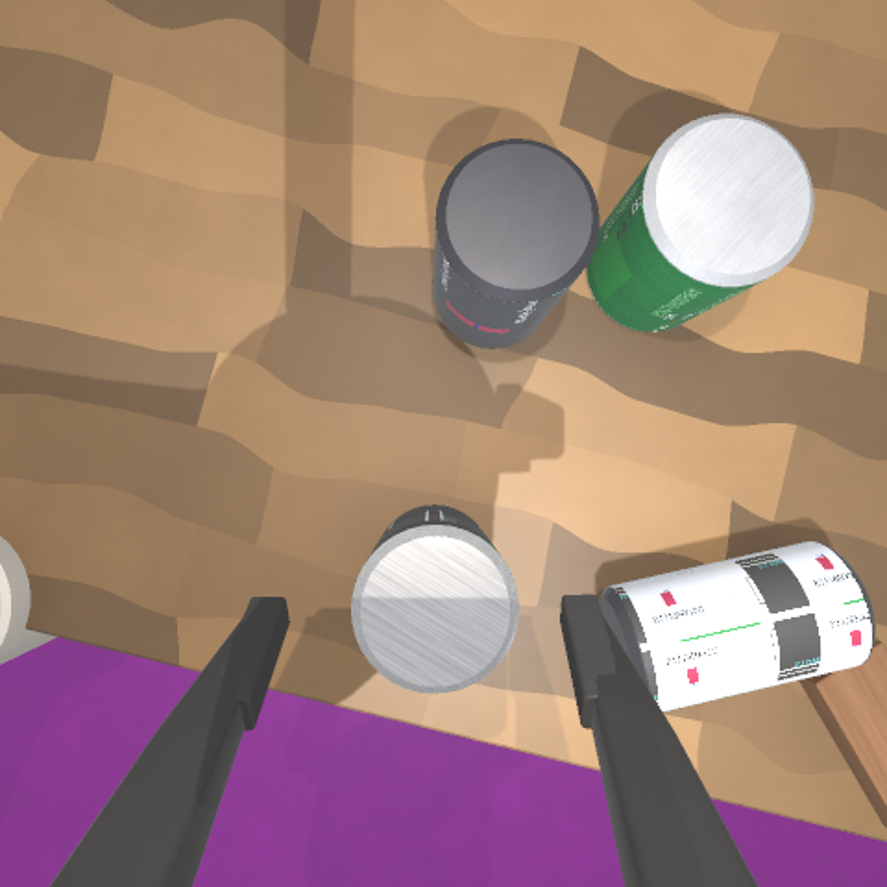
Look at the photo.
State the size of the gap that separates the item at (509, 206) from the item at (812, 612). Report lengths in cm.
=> 14.1
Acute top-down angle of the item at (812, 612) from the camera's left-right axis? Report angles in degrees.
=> 12
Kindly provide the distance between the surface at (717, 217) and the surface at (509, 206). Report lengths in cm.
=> 9.0
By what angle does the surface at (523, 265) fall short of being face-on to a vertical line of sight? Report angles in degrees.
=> 0
